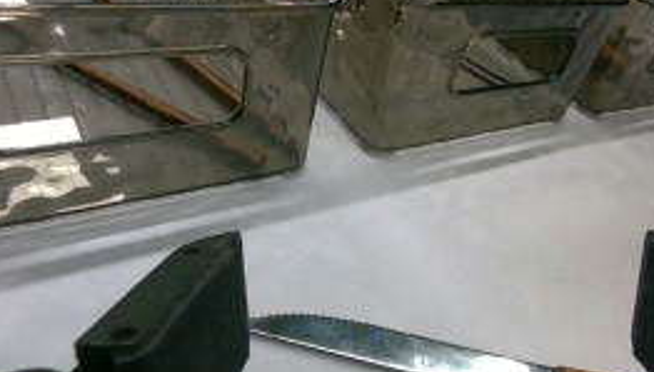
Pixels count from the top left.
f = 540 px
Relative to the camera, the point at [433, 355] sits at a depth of 0.176 m.
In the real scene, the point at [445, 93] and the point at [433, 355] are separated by 0.130 m, point to point.
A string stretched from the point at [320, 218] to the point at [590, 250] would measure 0.125 m.
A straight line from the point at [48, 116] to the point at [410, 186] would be 0.155 m long.
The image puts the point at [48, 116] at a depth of 0.242 m.
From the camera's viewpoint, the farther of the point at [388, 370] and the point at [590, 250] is the point at [590, 250].
